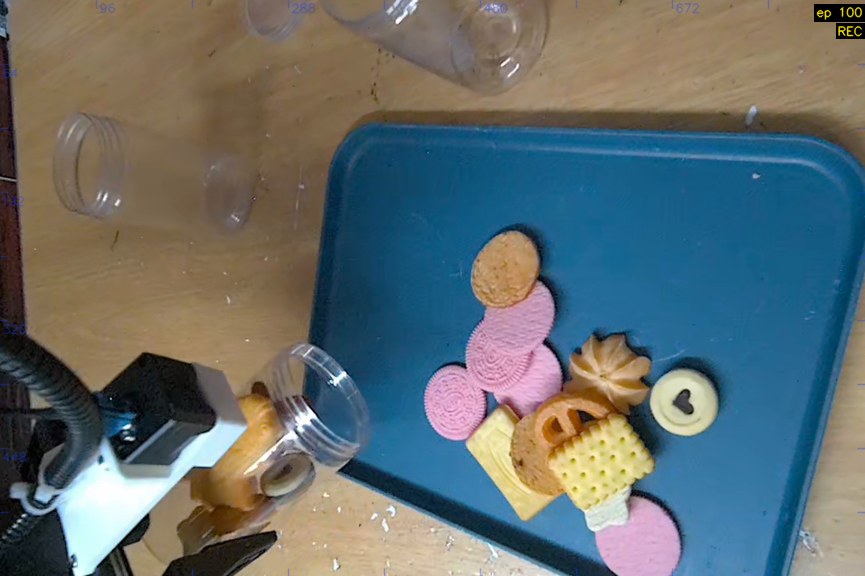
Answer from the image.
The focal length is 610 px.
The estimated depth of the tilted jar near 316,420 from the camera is 11.9 inches.
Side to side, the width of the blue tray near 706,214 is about 12.1 inches.
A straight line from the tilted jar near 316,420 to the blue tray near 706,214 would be 8.3 inches long.
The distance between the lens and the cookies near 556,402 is 12.4 inches.
